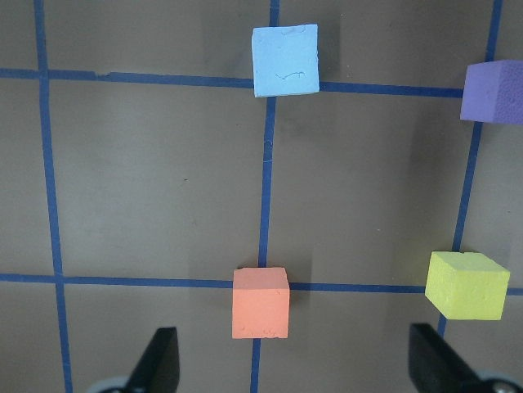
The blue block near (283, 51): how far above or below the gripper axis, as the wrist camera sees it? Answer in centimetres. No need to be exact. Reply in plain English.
Target offset 17 cm up.
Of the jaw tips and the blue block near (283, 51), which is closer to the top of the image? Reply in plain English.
The blue block near (283, 51) is closer to the top edge than the jaw tips.
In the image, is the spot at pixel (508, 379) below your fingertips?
Yes.
